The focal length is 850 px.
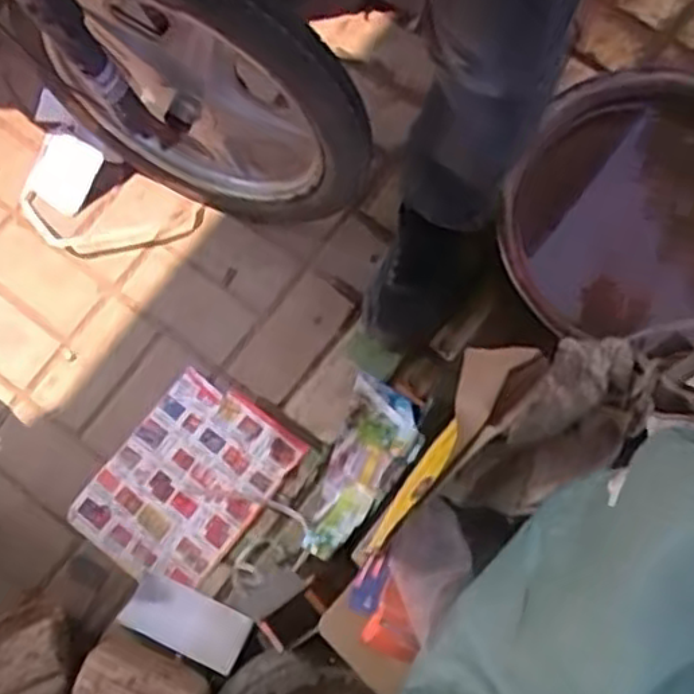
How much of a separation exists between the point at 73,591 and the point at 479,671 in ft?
1.850

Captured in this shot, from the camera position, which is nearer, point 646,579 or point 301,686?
point 646,579

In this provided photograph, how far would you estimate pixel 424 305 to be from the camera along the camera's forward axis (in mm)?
1185

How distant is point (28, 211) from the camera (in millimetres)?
1207

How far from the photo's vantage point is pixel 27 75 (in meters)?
1.258

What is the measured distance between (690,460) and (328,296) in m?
0.610

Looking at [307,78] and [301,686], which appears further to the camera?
[301,686]

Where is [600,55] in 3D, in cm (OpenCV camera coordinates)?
(36.6, -42.1, 130.1)

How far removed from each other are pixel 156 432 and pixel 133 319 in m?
0.167

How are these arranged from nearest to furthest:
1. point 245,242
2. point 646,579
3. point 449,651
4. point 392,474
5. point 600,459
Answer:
point 646,579, point 449,651, point 600,459, point 392,474, point 245,242

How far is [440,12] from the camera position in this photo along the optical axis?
0.738m

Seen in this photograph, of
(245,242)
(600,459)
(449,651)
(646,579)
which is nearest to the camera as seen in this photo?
(646,579)

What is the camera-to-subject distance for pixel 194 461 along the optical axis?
1126 millimetres

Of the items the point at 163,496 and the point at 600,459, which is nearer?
the point at 600,459

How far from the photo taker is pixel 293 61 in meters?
0.866

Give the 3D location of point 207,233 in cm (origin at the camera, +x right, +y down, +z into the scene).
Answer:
(-20.0, -16.1, 121.5)

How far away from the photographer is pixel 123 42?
3.154 ft

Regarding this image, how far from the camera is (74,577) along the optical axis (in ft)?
3.555

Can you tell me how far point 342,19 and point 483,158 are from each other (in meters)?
0.515

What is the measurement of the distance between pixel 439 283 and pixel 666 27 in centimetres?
51.4

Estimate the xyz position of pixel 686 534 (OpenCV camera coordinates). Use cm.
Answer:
(24.7, 13.8, 63.1)

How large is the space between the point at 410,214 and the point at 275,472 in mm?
384

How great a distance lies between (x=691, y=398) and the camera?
3.007ft
